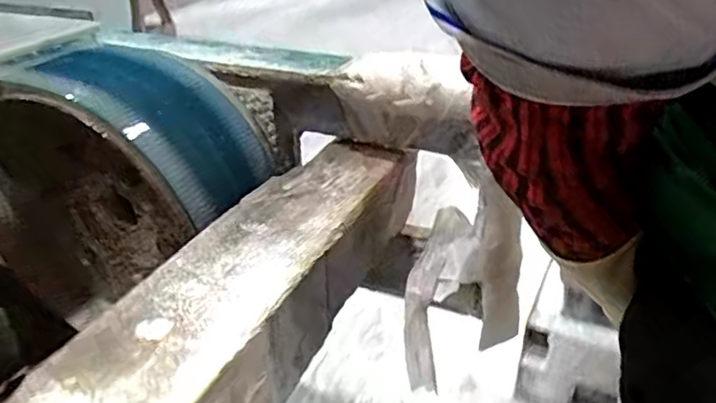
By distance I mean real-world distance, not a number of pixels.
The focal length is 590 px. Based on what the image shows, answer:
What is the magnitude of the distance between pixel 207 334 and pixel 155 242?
0.231 m

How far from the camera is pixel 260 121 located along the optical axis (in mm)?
586

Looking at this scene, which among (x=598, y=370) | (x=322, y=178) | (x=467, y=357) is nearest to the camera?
(x=322, y=178)

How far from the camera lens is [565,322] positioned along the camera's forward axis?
99.0cm

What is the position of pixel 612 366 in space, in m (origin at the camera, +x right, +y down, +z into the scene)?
(0.422, 0.274, 0.971)

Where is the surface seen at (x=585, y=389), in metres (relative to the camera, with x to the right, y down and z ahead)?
(0.390, 0.323, 1.006)

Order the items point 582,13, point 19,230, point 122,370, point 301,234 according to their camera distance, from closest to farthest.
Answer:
point 582,13, point 122,370, point 301,234, point 19,230

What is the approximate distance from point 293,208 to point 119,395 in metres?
0.204

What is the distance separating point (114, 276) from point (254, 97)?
0.226 meters

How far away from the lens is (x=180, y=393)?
317 millimetres

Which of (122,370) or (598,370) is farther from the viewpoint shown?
(598,370)

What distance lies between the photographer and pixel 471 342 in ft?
3.506

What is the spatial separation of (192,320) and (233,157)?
0.212m

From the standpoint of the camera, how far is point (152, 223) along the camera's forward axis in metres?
0.546

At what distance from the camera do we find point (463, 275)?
0.551m

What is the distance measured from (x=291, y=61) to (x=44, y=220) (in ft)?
0.937

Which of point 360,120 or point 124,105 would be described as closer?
point 124,105

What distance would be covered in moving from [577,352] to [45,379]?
876 millimetres

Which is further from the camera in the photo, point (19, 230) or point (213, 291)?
point (19, 230)

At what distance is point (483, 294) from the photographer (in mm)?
560

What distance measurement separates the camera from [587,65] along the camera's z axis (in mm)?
223

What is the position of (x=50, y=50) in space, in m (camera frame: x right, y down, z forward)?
(-0.277, -0.136, 0.538)

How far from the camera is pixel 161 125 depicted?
48.5 cm
